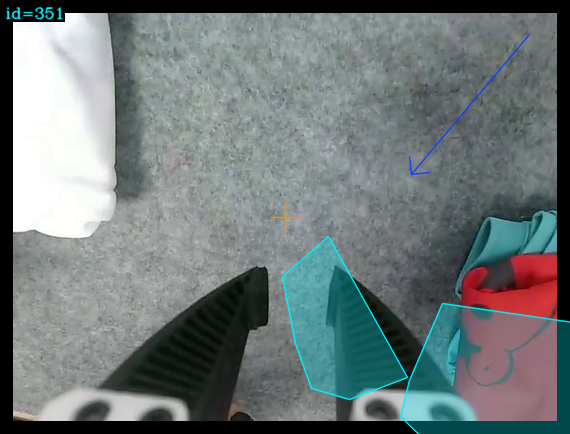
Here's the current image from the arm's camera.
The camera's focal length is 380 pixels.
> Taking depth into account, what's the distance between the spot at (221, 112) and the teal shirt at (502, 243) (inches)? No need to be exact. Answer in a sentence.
The actual distance between the spot at (221, 112) and the teal shirt at (502, 243) is close to 7 inches.
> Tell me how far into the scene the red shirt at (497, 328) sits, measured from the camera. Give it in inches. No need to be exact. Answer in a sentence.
In this image, the depth of the red shirt at (497, 328) is roughly 8 inches.
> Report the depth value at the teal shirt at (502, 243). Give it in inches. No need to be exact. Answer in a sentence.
The teal shirt at (502, 243) lies at roughly 9 inches from the camera.
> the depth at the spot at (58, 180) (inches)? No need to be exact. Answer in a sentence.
Along the camera's viewing axis, the spot at (58, 180) is 9 inches out.
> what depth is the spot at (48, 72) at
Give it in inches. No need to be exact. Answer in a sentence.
The camera is separated from the spot at (48, 72) by 8 inches.
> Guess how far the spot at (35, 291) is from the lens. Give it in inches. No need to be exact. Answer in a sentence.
The camera sees the spot at (35, 291) at a depth of 10 inches.
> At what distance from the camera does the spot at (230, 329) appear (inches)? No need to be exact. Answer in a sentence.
The camera's distance to the spot at (230, 329) comes out to 4 inches.
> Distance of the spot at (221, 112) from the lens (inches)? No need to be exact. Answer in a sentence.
Looking through the camera, the spot at (221, 112) is about 9 inches away.
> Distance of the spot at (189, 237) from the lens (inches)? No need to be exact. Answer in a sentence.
The spot at (189, 237) is at a depth of 9 inches.
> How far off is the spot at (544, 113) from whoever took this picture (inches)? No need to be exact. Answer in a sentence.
The range from the camera to the spot at (544, 113) is 9 inches.
